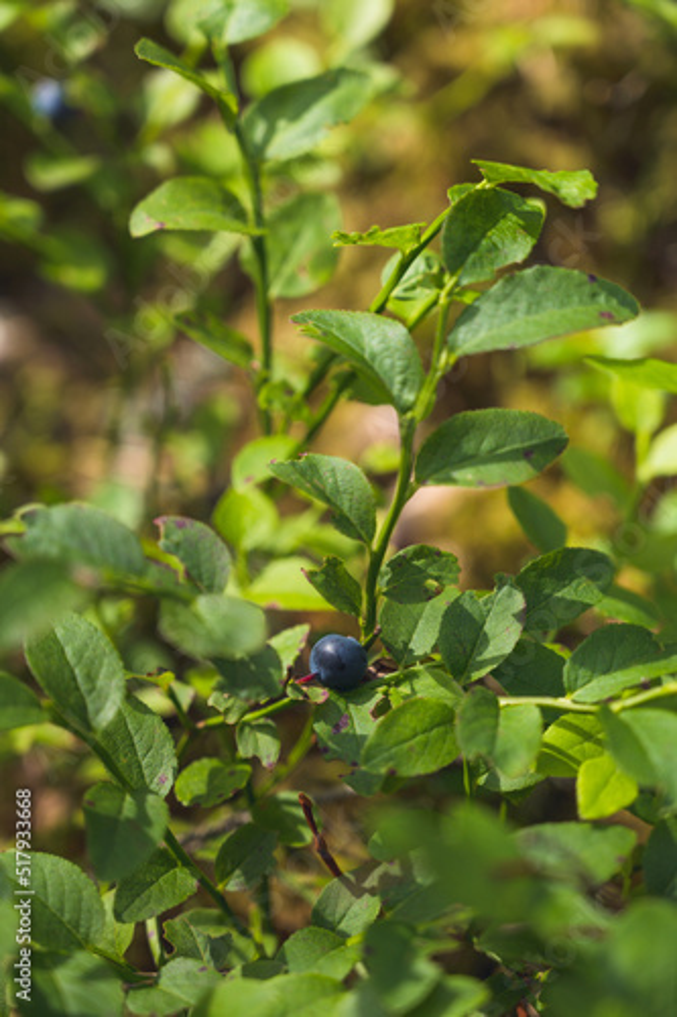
Query: Q: distance between the stem at pixel (259, 238) and the green leaf at pixel (539, 310)?
Result: 66 millimeters
Query: What is the longest measurement of the green leaf at pixel (539, 310)?
Result: 23 millimeters
Query: Is it the stem at pixel (259, 238) or the green leaf at pixel (539, 310) that's farther from the camera?
Result: the stem
